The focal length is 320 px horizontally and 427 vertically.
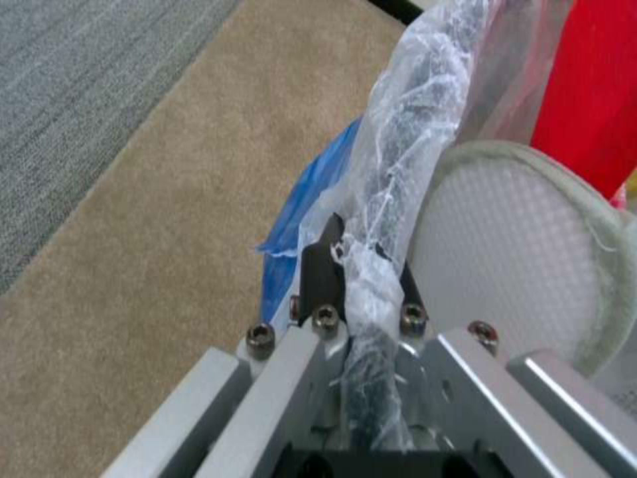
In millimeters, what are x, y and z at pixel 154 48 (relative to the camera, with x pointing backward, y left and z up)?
(-589, 300, 265)

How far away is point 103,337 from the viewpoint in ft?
1.20

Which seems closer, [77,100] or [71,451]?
[71,451]

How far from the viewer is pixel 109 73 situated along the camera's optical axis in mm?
532

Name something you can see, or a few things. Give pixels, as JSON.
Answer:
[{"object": "white slipper", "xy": [510, 245]}]

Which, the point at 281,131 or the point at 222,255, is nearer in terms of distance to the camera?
the point at 222,255

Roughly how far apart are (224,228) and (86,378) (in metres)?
0.21

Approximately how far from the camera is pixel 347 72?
73.6cm

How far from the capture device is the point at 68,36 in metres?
0.54

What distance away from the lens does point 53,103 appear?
47.6cm

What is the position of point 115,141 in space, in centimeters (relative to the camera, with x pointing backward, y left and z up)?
(-47.9, 30.3, 11.1)

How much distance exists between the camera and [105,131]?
481mm

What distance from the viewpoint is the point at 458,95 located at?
0.10 m

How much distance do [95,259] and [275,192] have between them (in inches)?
10.02

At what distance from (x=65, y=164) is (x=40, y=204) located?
0.06 m

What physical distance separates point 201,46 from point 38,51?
25.3 centimetres

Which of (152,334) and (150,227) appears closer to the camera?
(152,334)

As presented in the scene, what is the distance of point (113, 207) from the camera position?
43.4 cm
